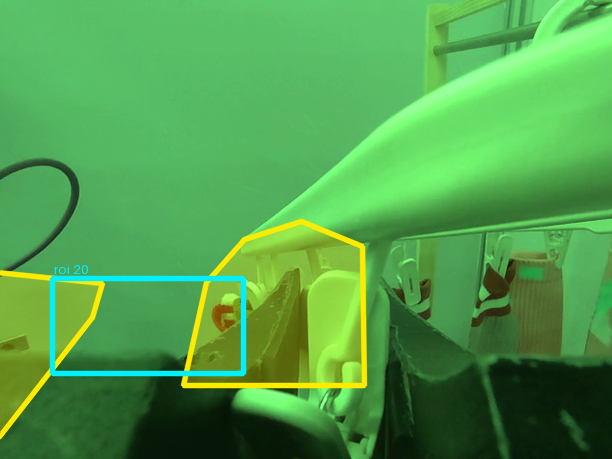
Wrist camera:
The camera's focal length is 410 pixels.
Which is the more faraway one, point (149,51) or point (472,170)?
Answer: point (149,51)
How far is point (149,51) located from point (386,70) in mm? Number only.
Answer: 374
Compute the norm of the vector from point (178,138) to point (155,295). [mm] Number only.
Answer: 296
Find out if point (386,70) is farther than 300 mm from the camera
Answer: Yes
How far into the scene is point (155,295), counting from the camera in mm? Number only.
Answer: 788
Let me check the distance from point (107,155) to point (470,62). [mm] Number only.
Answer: 618
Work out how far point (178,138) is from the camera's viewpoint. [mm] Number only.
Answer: 698
